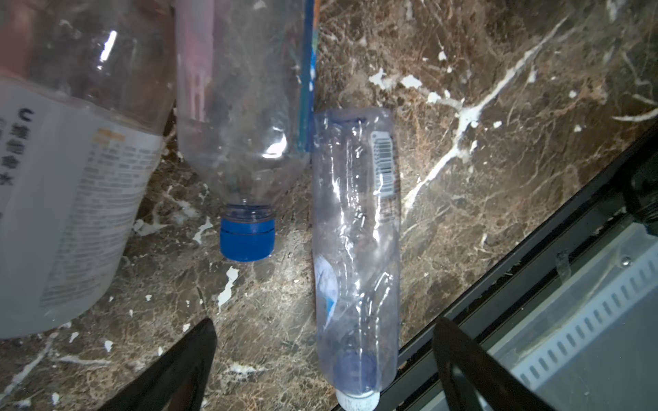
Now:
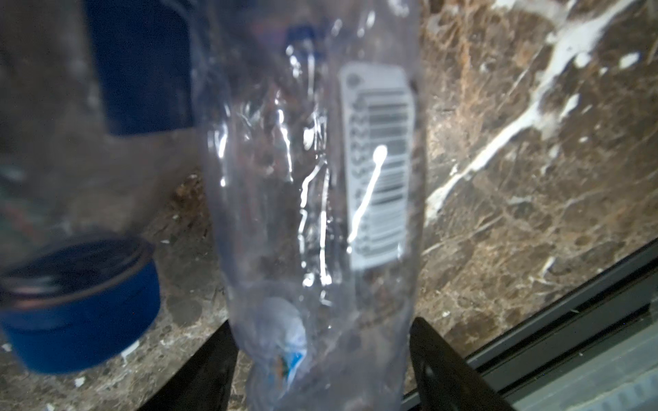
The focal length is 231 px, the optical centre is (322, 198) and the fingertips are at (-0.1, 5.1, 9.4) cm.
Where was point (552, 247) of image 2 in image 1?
[484, 226]
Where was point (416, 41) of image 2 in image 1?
[392, 118]
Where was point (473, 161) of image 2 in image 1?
[428, 175]
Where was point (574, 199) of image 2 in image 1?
[489, 196]
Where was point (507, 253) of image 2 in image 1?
[457, 231]
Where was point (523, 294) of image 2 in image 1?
[472, 259]
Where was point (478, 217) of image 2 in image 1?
[436, 207]
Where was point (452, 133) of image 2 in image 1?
[415, 160]
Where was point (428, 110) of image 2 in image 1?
[401, 148]
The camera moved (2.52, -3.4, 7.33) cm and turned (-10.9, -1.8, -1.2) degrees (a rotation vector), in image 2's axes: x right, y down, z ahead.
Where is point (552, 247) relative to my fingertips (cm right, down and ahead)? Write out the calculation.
Match in image 1: (484, 226)
Lens distortion: small
Without the rotation = (484, 226) rotated by (10.9, 1.8, 1.2) degrees = (494, 186)
Shift in y = 186 - 247 = -61 px
Pixels from centre = 186 - 198 = -12 px
Depth = (focal length * move down - pixels from centre * move ahead) / shift = (231 * (-3.4) - (-12) * 7.33) / (-61) = (-785.4 - (-87.96)) / (-61) = -697.44 / (-61) = 11.4 cm
Right of the camera = (x - centre x) * depth / focal length = (552 - 322) * 11.4 / 231 = 11.4 cm
Down from the camera = (y - centre y) * depth / focal length = (247 - 198) * 11.4 / 231 = 2.4 cm
Offset = (right, down, depth) - fingertips = (11.4, 2.4, 11.4) - (-0.1, 5.1, 9.4) = (11.5, -2.7, 2.0) cm
If I closed now, would that point be between the fingertips? no
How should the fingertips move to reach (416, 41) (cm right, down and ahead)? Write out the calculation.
Match in image 1: (392, 118)
Lens distortion: small
Without the rotation = (392, 118) rotated by (10.9, 1.8, 1.2) degrees = (409, 65)
Shift in y = 65 - 41 = 24 px
Pixels from centre = 65 - 198 = -133 px
Depth = (focal length * move down - pixels from centre * move ahead) / shift = (231 * (-3.4) - (-133) * 7.33) / 24 = (-785.4 - (-974.89)) / 24 = 189.49 / 24 = 7.9 cm
Right of the camera ≈ 3.3 cm
Down from the camera ≈ -5.0 cm
Offset = (right, down, depth) - fingertips = (3.3, -5.0, 7.9) - (-0.1, 5.1, 9.4) = (3.4, -10.1, -1.5) cm
If I closed now, would that point be between the fingertips? no
